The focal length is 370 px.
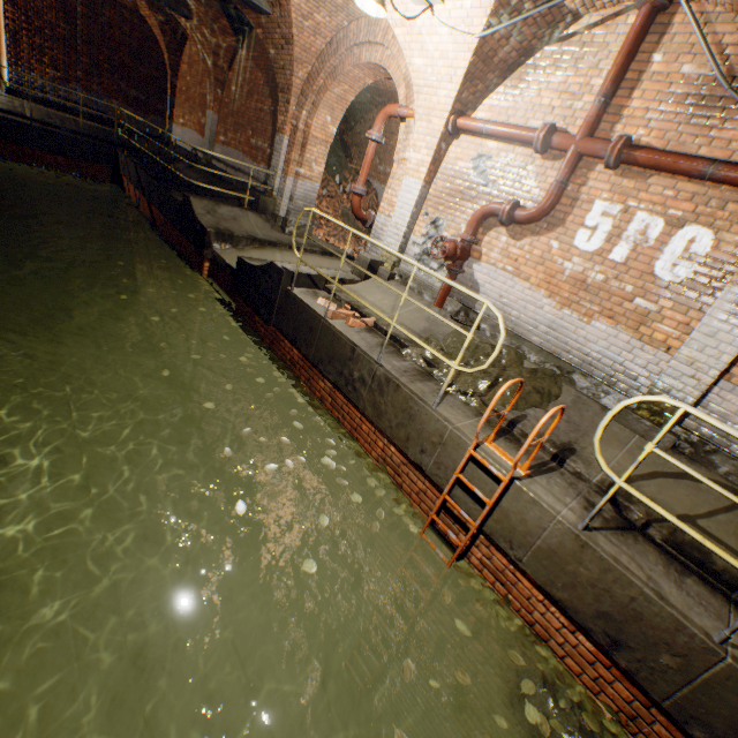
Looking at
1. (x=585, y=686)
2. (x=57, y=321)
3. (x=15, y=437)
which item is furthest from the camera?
(x=57, y=321)

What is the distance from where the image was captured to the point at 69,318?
12.1 meters

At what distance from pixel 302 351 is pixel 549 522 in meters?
4.03

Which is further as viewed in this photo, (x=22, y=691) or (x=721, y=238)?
(x=22, y=691)

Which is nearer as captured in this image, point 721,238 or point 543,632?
point 543,632

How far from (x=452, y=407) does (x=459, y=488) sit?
0.92 metres

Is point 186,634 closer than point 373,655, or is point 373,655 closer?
point 373,655

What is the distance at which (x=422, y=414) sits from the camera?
4199mm

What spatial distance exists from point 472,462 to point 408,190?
515 cm

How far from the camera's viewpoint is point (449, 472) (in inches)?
157

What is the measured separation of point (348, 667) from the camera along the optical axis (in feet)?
18.0

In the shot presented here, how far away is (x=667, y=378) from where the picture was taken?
14.1ft

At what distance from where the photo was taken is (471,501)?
382 centimetres

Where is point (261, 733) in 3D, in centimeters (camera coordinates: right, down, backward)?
(-147, 497, -503)

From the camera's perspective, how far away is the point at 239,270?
23.4ft

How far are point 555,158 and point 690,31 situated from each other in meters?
1.64

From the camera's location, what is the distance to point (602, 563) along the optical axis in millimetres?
2986

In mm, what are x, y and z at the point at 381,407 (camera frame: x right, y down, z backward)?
(153, 488, -4664)

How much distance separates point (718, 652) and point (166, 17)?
20.0 metres

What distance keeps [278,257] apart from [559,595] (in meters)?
7.99

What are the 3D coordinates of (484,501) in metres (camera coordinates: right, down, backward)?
(1.12, 1.28, -3.57)

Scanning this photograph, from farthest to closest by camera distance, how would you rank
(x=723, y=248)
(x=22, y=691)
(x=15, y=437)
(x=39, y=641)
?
1. (x=15, y=437)
2. (x=39, y=641)
3. (x=22, y=691)
4. (x=723, y=248)

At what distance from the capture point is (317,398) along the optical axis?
5.73 m
